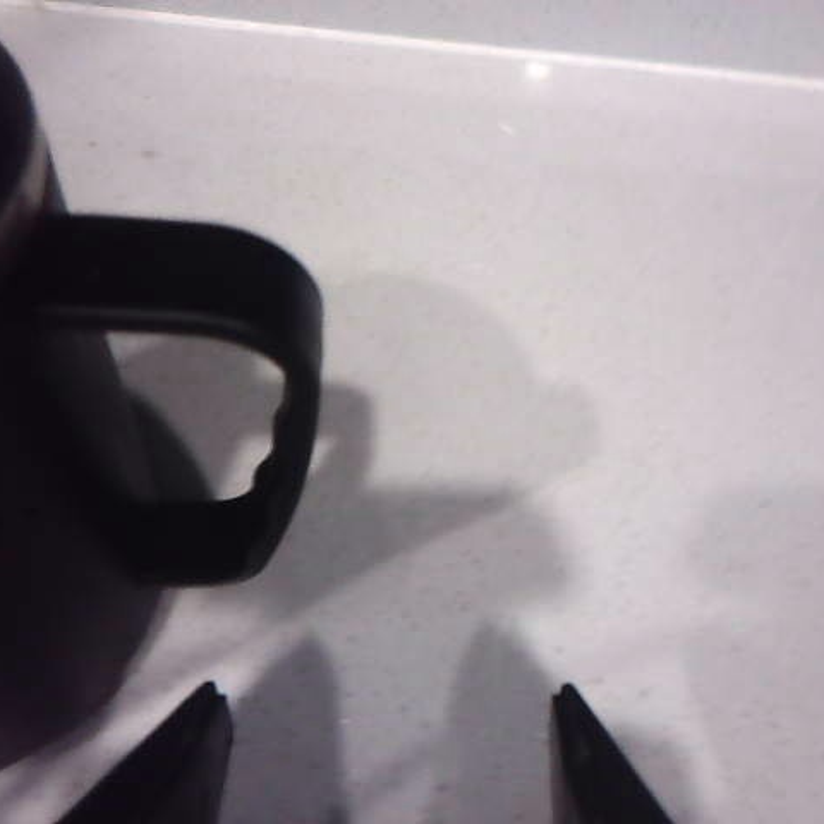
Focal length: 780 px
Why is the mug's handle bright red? It isn't red; the handle is black.
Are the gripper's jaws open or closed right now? The gripper's jaws are open, with a gap between their tips.
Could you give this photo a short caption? A dark mug with a chunky handle casts soft shadows across a pale speckled surface.
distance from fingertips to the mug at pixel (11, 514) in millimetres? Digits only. 56
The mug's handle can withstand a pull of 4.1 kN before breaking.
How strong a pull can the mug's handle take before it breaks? 4.1 kN
